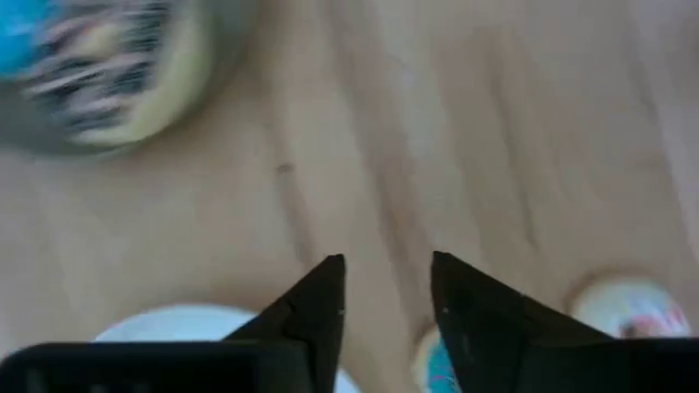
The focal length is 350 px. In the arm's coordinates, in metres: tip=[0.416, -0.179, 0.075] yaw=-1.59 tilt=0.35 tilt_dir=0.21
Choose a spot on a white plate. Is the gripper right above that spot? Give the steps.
White plate: pixel (186, 322)
Going straight down, the gripper lands at: (385, 232)
Error right in the image ≈ -0.118 m
Error up in the image ≈ -0.053 m
Image right, in the arm's axes = (cos(yaw), sin(yaw)) = (cos(-1.59), sin(-1.59)) = (-0.019, -1.000)
Image up, in the arm's axes = (-sin(yaw), cos(yaw)) = (1.000, -0.019)
Move = error right × image right + error up × image up = -0.118 × (-0.019, -1.000) + (-0.053) × (1.000, -0.019) = (-0.051, 0.119) m
Goal = tip + move = (0.416, -0.179) + (-0.051, 0.119) = (0.365, -0.060) m
Distance to move = √((-0.051)² + 0.119²) = 0.129 m
Lined up (within 0.02 m)? 0.129 ≥ 0.02, so no
